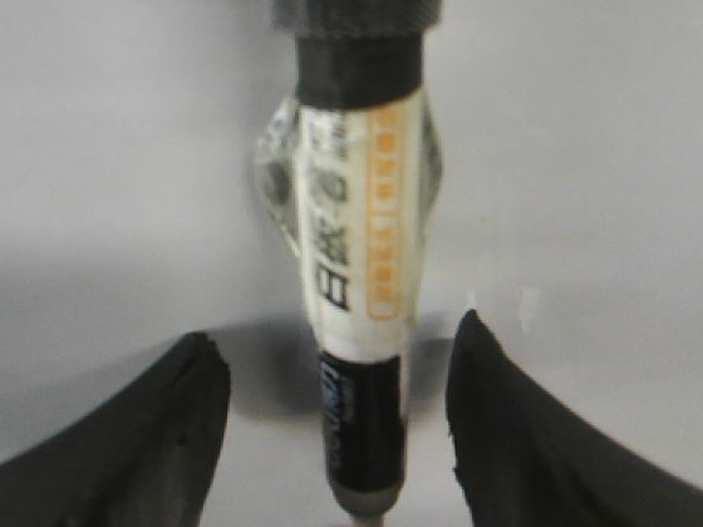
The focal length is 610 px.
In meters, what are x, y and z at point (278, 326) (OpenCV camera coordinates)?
(-0.015, 0.013, 0.122)

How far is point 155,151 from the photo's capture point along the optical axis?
9.9 cm

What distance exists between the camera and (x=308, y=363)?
129mm

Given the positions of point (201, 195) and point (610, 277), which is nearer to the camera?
point (201, 195)

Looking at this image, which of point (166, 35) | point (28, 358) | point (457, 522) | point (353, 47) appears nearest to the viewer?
point (353, 47)

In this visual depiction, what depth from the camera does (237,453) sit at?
0.457 ft

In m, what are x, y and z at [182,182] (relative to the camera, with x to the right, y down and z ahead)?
(-0.028, -0.014, 0.103)

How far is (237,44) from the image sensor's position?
92 mm

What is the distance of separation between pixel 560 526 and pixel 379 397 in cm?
3.1

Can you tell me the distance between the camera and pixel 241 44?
0.302 feet

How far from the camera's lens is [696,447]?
0.161m

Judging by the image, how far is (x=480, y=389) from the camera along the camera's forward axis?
0.106 m

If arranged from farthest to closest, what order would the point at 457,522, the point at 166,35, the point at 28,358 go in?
the point at 457,522 → the point at 28,358 → the point at 166,35

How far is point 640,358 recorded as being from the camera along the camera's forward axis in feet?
0.459

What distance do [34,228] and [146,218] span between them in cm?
1.8

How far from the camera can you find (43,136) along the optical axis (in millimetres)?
95

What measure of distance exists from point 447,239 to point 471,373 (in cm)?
2.5

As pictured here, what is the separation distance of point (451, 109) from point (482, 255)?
3.1 centimetres

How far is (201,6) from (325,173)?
0.033 metres

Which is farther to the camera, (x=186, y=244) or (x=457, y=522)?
(x=457, y=522)

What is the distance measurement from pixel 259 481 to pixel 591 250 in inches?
3.53

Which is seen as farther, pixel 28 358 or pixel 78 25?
pixel 28 358

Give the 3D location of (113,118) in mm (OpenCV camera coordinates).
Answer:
(-37, -23, 95)
